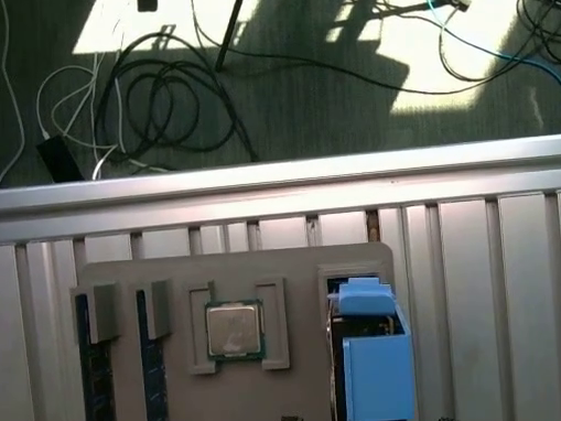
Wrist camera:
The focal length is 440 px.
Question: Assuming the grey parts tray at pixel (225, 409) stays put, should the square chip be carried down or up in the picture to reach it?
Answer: down

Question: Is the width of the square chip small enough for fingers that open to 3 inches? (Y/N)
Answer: Y

